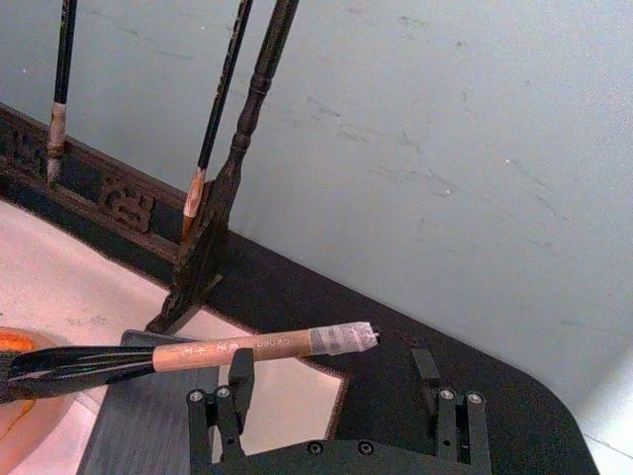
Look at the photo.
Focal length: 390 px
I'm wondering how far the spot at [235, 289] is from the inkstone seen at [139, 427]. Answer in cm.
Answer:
20.3 cm
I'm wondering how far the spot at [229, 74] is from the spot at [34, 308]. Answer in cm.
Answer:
22.3 cm
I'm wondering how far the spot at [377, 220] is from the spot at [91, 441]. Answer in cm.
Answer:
33.6 cm
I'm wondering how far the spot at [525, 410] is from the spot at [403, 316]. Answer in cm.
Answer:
15.4 cm
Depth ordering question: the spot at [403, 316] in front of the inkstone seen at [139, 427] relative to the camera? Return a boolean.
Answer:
false
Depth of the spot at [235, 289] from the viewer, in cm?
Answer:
39.1 cm
